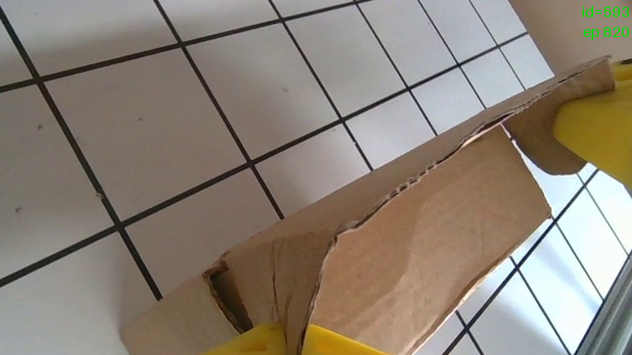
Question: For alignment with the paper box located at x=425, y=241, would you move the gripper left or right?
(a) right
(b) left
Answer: a

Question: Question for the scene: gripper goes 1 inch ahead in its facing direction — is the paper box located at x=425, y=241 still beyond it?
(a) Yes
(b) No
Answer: a

